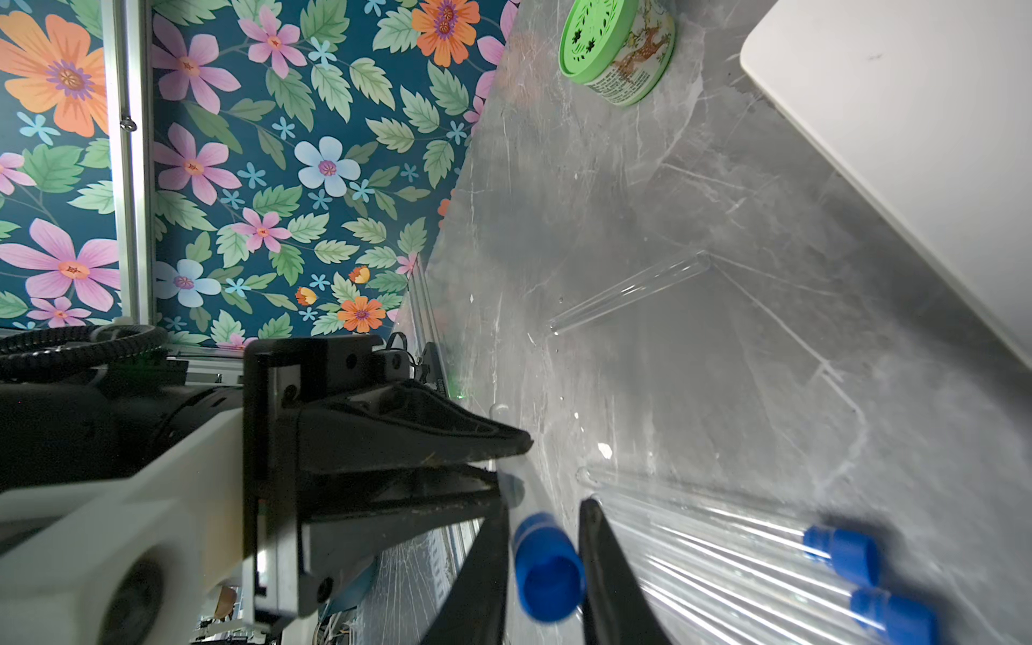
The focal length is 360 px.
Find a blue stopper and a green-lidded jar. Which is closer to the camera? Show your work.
Blue stopper: at (851, 549), depth ≈ 12.9 cm
Green-lidded jar: at (618, 34), depth ≈ 22.2 cm
Depths: 12.9 < 22.2
Closer: blue stopper
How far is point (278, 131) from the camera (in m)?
0.533
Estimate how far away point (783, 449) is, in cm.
16.0
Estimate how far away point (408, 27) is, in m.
0.503
